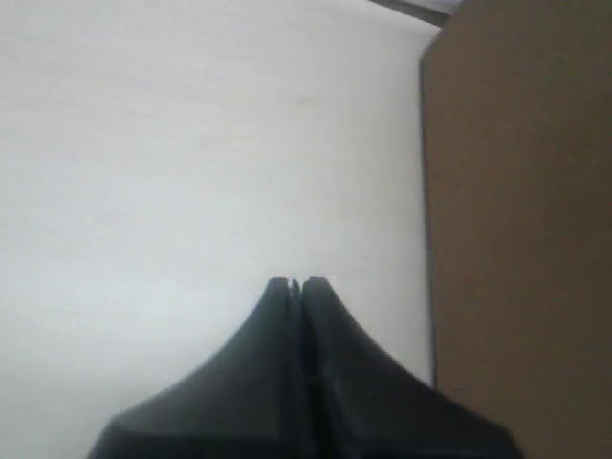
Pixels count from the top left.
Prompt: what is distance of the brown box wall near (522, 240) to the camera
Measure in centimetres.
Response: It's 23 centimetres away.

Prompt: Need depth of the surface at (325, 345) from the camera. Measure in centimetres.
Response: Depth: 8 centimetres.

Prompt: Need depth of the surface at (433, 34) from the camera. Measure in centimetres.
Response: Roughly 41 centimetres.

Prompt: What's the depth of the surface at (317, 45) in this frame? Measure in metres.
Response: Approximately 0.38 metres.

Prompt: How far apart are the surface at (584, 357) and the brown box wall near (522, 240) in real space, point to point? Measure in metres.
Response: It comes to 0.06 metres.

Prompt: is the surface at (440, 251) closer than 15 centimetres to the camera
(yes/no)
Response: no

